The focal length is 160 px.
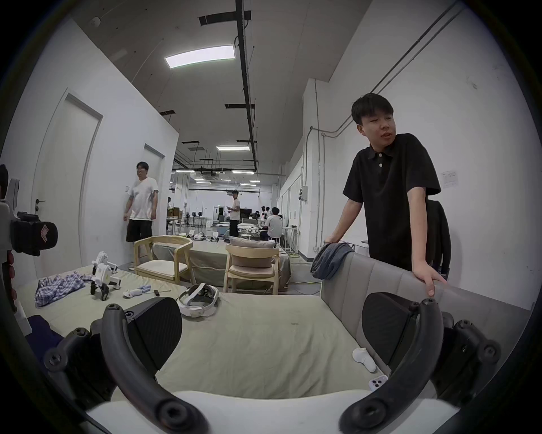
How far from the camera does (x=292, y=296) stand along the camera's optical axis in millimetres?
1002

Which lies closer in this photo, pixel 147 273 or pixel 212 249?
pixel 147 273

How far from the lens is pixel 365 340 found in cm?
44.4

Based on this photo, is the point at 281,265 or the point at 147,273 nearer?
the point at 147,273

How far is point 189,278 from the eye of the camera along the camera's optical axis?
4.814 ft

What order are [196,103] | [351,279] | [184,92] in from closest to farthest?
[351,279] < [184,92] < [196,103]

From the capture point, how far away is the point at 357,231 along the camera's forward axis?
2.717m

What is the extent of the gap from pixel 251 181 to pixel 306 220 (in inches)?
177.82

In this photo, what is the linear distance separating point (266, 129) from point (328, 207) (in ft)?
16.763

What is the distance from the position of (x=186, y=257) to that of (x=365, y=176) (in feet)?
5.159

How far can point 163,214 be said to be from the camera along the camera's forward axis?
3367mm

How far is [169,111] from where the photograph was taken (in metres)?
4.790

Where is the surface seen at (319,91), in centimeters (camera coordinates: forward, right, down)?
(372.1, 146.5, -377.5)

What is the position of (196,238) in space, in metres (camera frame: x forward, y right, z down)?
(2.792, -1.395, 0.393)

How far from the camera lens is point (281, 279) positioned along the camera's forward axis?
1975 mm

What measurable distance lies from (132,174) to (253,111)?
199.84 inches

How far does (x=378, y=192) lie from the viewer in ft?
2.011

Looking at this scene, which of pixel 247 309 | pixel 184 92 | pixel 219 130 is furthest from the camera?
pixel 219 130

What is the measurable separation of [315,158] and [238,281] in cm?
328.3

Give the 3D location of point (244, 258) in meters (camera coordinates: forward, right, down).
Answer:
(1.614, -0.274, 0.427)

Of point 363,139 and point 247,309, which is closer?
point 247,309

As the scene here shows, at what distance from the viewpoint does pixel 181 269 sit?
1331 mm

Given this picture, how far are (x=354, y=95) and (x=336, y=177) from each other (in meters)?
2.022
